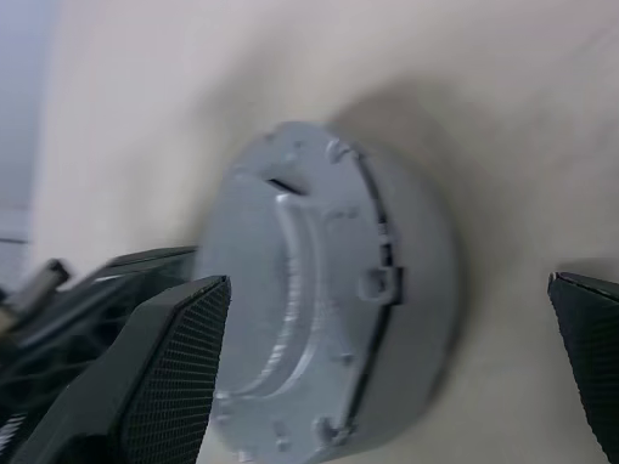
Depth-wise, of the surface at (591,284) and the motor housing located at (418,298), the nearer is the surface at (591,284).
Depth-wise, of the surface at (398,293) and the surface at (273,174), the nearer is the surface at (398,293).
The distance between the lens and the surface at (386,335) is 9.9 centimeters.
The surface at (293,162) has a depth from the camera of 11.8 centimeters.
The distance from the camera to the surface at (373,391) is 10.2 centimeters.
